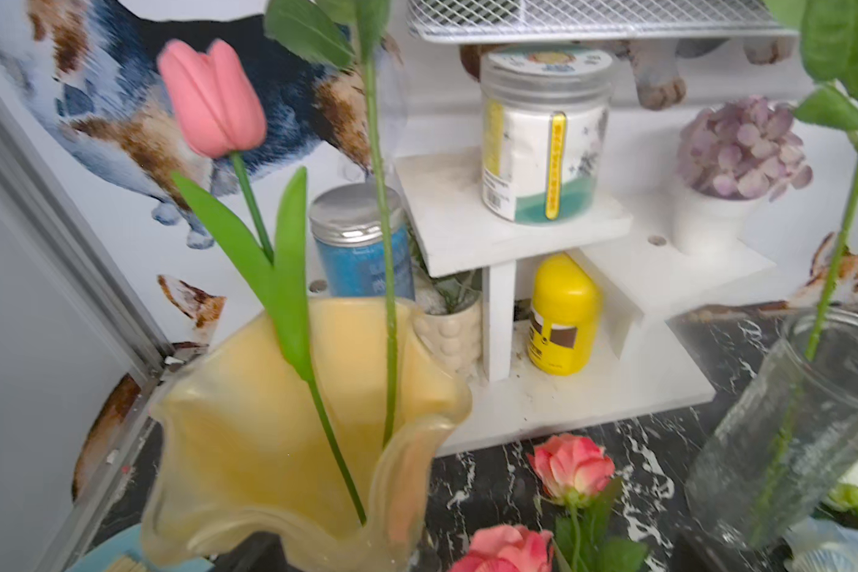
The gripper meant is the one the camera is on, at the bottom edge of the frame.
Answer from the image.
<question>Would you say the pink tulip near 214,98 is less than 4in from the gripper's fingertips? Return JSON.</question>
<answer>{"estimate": false}</answer>
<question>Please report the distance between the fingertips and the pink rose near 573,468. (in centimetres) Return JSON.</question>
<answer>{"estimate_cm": 27.9}</answer>
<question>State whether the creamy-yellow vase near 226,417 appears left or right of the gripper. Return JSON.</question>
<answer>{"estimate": "left"}</answer>
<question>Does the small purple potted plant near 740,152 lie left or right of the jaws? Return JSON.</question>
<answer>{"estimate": "right"}</answer>
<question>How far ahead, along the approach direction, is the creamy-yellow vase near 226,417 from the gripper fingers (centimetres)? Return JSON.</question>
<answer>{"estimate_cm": 10.8}</answer>
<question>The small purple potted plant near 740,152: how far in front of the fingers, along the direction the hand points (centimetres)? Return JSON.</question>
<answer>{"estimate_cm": 26.6}</answer>
